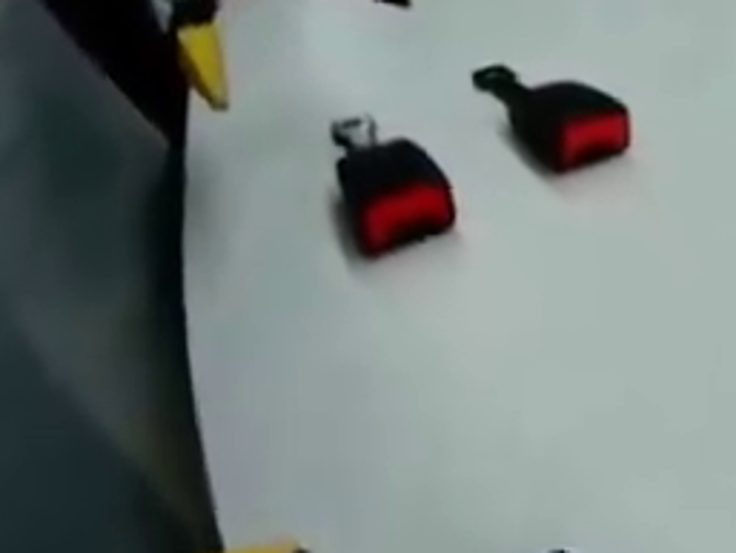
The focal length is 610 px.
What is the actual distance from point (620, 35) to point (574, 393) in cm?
37.4

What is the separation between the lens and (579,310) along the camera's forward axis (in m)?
0.236

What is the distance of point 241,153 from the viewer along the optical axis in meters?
0.420

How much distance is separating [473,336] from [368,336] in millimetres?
45

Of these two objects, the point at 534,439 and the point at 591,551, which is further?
the point at 534,439

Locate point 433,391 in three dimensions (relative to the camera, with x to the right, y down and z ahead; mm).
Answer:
(24, 43, 226)

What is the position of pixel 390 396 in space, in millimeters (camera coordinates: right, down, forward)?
(8, 45, 230)

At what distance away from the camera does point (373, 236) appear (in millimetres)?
284

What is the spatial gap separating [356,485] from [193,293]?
0.153 metres

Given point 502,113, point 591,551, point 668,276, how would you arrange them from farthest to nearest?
point 502,113
point 668,276
point 591,551

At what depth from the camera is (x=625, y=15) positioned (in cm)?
48.7

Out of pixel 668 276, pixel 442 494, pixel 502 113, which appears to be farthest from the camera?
pixel 502 113

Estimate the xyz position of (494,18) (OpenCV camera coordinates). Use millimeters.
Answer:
(105, -245, 531)

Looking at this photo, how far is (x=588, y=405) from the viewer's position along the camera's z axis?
0.664 feet

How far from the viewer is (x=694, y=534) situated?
0.155 metres

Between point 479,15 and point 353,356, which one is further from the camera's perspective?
point 479,15

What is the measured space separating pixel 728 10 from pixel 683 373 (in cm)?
46.8

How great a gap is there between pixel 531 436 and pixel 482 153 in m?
0.194

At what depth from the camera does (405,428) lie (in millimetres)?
217

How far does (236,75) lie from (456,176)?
0.316 meters

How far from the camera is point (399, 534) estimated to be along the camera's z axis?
18.6 centimetres

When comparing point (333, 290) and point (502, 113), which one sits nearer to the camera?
point (333, 290)

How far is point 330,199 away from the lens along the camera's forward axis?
34.4 cm
